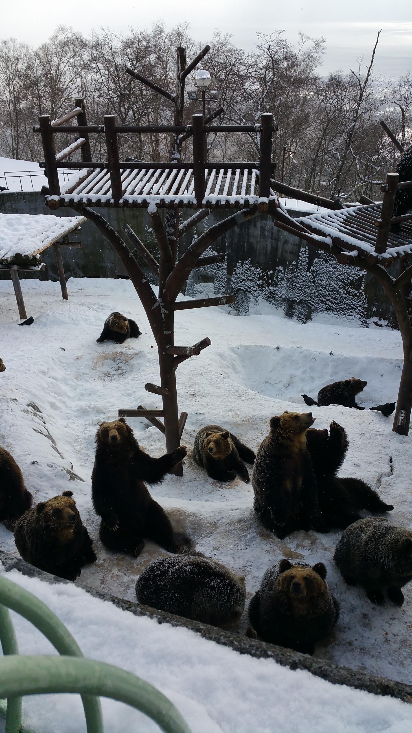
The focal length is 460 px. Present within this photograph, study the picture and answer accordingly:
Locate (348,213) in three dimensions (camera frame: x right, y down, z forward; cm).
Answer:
(196, -210, 625)

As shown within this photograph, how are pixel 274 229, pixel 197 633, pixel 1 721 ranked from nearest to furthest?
pixel 1 721 → pixel 197 633 → pixel 274 229

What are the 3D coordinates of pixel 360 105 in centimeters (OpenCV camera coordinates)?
(777, -1308, 2283)

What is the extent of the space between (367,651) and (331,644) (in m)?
0.27

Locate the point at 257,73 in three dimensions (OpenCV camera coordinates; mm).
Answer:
(2522, -14282, 22203)

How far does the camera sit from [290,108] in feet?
77.2

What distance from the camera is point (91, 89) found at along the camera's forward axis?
26344 millimetres

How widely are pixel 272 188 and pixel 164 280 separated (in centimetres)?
204

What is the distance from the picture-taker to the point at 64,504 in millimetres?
3805

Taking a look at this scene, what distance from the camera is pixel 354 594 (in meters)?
3.92

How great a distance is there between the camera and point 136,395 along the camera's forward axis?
862 cm

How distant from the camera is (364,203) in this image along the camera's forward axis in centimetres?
734

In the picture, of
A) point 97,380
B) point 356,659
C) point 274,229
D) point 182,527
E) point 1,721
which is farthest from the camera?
point 274,229

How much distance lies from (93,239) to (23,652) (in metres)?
16.6

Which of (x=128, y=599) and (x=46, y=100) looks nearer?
(x=128, y=599)

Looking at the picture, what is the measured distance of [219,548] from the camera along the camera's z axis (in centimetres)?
455

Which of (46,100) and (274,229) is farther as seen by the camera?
(46,100)

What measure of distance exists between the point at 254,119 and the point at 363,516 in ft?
76.0

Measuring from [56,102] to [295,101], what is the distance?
45.7 ft

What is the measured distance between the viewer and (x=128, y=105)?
23078 millimetres

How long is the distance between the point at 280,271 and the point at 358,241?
33.9 feet

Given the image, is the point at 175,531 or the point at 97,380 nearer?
the point at 175,531

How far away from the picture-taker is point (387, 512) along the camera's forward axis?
4895mm
